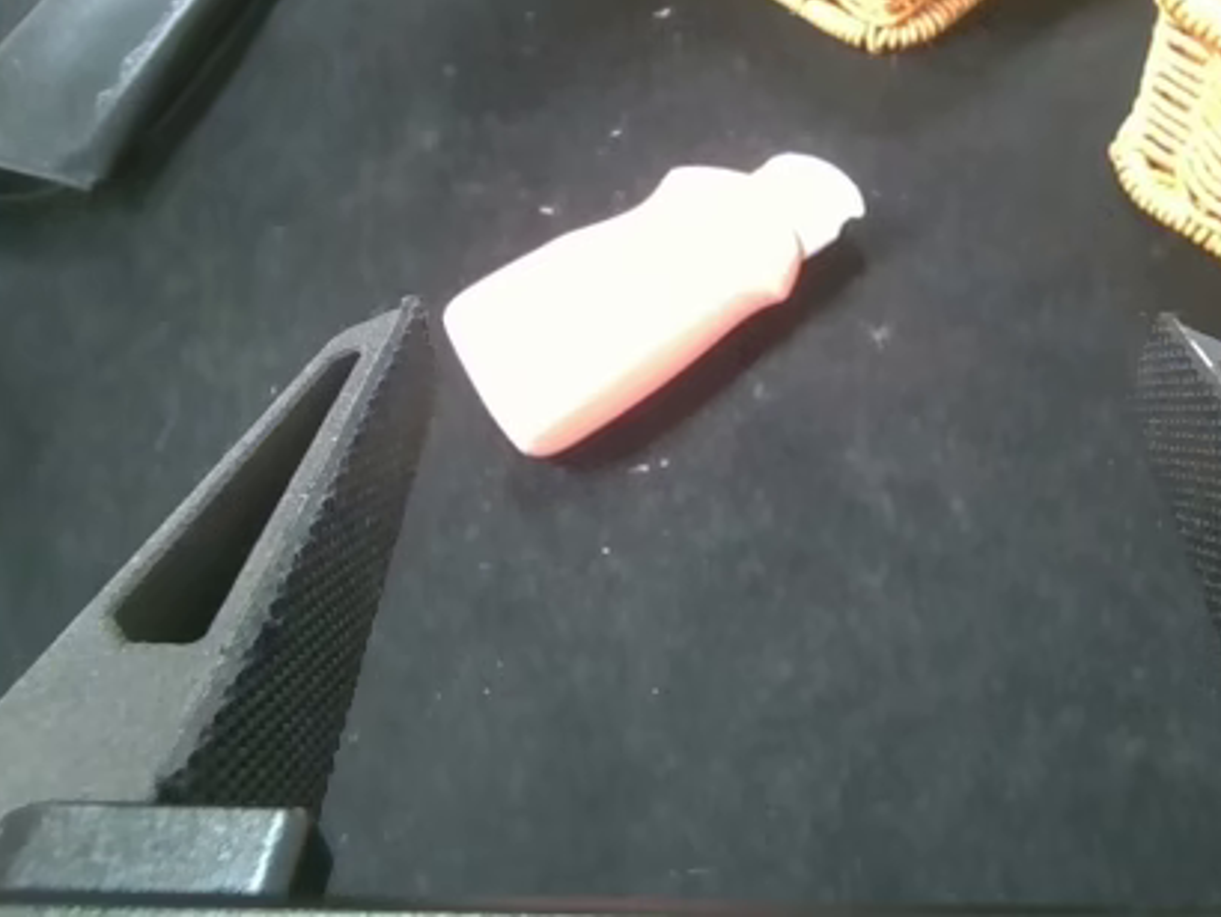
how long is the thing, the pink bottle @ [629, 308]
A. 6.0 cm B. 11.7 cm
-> B
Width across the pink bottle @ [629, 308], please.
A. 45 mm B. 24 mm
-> A
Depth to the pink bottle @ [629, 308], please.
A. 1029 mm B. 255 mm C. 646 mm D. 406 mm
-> B
